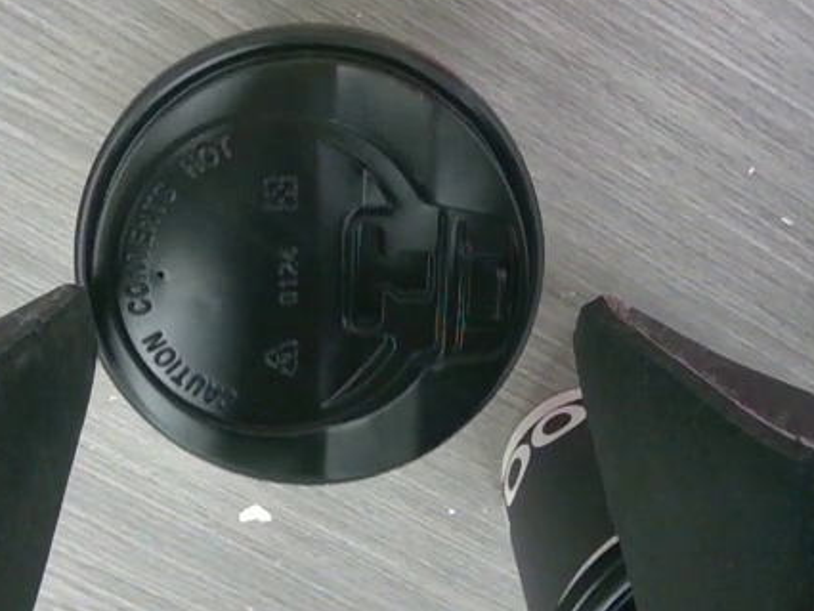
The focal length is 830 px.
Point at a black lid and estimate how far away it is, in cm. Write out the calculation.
Pixel: (310, 256)
Edge pixels: (242, 35), (380, 470)
Span in pixels = sqrt((380 - 242)**2 + (470 - 35)**2) = 456 px
Actual span ~ 8.4 cm
Distance = focal length * actual span / span in pixels = 830 * 8.4 / 456 = 15.3 cm
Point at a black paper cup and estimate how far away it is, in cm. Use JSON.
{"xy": [564, 535], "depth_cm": 20.2}
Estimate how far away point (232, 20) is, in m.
0.253
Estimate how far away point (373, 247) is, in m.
0.148
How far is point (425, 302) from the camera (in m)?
0.150
